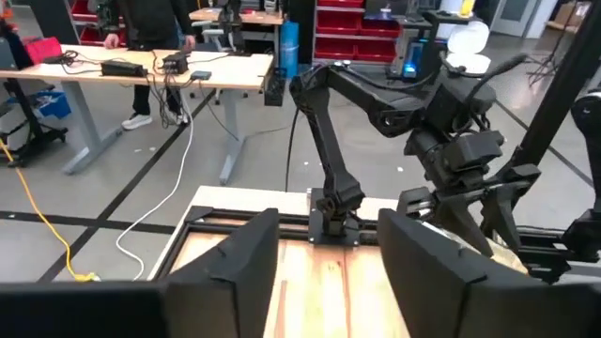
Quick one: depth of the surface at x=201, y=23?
3.39 m or so.
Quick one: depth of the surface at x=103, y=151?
2.64 m or so.
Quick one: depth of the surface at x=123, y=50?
2.24 m or so.
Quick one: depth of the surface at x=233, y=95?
2.34 m or so.
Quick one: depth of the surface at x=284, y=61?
3.94 m or so.
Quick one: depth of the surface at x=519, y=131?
3.21 m or so.
